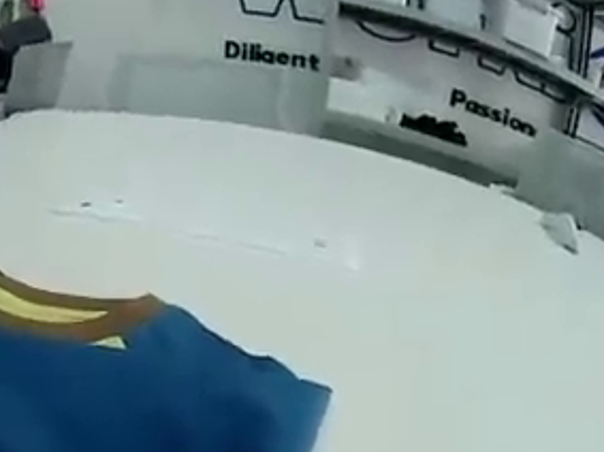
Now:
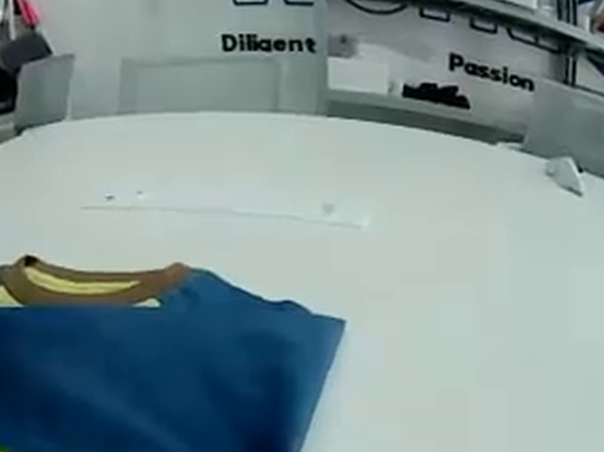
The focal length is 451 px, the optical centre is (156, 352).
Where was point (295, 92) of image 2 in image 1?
[292, 109]
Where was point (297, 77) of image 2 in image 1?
[296, 94]
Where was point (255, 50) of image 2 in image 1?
[257, 60]
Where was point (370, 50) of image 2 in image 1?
[373, 75]
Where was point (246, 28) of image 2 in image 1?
[251, 38]
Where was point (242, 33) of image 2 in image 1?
[246, 41]
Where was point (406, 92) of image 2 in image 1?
[404, 122]
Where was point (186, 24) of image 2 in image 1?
[191, 26]
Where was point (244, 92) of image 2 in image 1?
[241, 103]
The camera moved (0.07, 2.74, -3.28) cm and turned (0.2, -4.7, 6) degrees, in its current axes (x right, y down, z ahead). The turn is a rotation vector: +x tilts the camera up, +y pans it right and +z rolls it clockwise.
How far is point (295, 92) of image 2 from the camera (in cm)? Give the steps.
Same point in image 1: (292, 109)
Lens distortion: too large to triangulate
Depth by eye ≈ 213.9 cm
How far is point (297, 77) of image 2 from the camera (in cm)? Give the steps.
Same point in image 1: (296, 94)
Lens distortion: too large to triangulate
Depth by eye ≈ 208.6 cm
